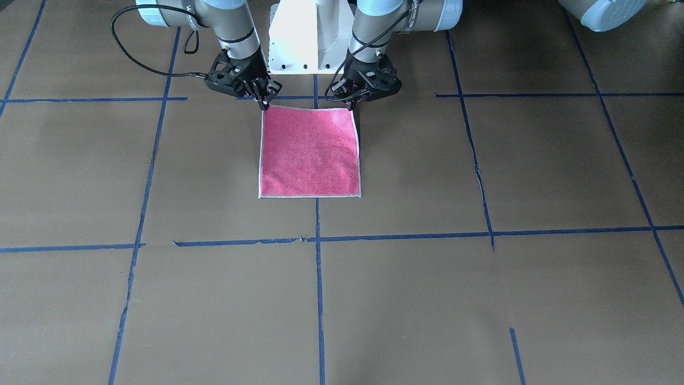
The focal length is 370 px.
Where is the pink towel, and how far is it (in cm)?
(304, 153), 91.8 cm
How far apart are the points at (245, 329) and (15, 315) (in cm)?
46.2
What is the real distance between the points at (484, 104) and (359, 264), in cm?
56.9
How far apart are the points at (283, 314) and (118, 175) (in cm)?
51.8
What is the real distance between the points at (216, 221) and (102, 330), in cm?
30.3
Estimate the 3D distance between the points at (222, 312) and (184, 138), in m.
0.444
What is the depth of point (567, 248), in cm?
84.9
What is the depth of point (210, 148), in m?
0.919
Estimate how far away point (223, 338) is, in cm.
74.2
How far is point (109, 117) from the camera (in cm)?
93.9
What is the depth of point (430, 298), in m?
0.789
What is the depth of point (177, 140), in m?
0.921
